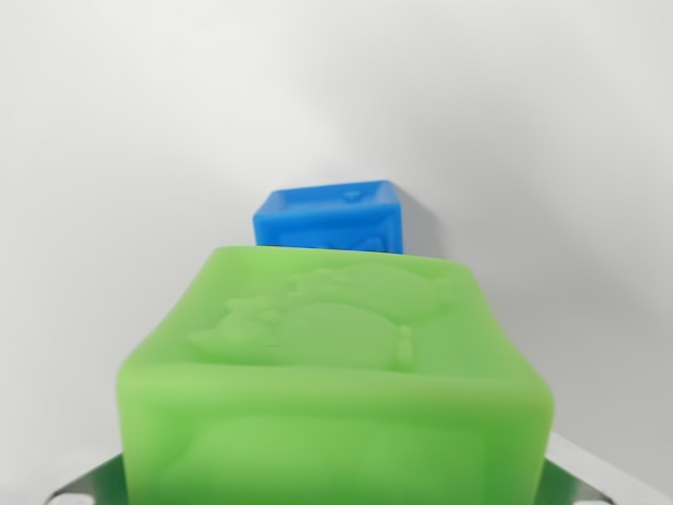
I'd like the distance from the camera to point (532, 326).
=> 25.9 cm
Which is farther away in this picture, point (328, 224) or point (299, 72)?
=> point (299, 72)
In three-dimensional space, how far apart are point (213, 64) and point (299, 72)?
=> 3.6 cm
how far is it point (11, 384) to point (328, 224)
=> 19.2 cm
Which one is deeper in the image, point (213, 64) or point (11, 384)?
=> point (11, 384)
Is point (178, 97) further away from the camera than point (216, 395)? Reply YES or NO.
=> YES
